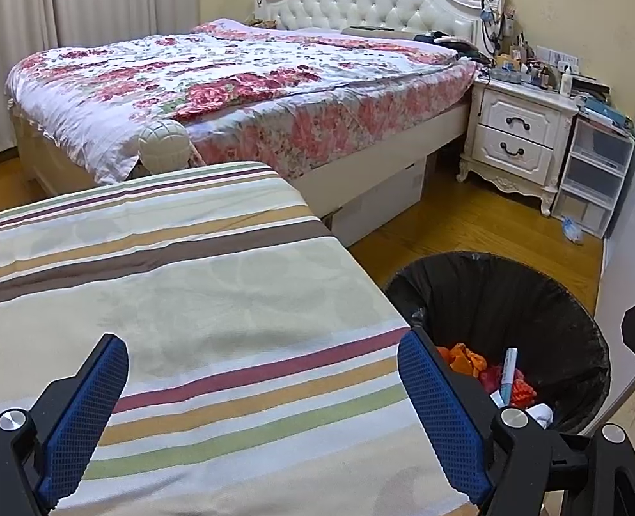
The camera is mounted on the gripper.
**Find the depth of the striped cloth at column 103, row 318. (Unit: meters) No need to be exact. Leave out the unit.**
0.25

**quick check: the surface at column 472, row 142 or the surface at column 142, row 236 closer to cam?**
surface at column 142, row 236

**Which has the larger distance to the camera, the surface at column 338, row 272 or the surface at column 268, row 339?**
surface at column 338, row 272

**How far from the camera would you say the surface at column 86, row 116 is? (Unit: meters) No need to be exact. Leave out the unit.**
0.73

